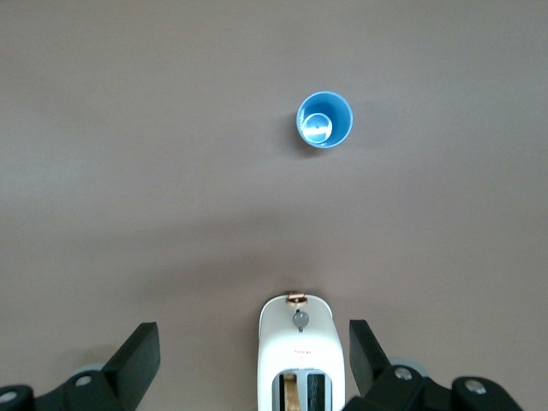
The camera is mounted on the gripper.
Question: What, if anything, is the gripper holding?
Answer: The gripper does not appear to be holding anything.

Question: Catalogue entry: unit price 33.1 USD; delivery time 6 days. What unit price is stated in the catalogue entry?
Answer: The stated unit price is 33.1 USD.

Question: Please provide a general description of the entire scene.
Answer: A blue cup stands on a plain greyish-brown surface, with its open top facing the camera. Near the bottom edge is a white, rounded object resembling a toaster, with slots in its top and a brown item inside one of them. Two black gripper fingers are visible on either side of the white object.

Question: In terms of distance from the camera, does the toaster located at [295, 360] exceed pixel [347, 171]? Reply YES or NO.
Answer: NO.

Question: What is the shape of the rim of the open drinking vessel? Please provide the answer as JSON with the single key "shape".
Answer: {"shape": "round"}

Question: Measure pixel [340, 168] to the toaster located at [295, 360], straight line. I need it in cm.
Answer: 33.1 centimetres.

Question: How far off is pixel [187, 396] from whoever took this picture? I need it in cm.
Answer: 67.0 centimetres.

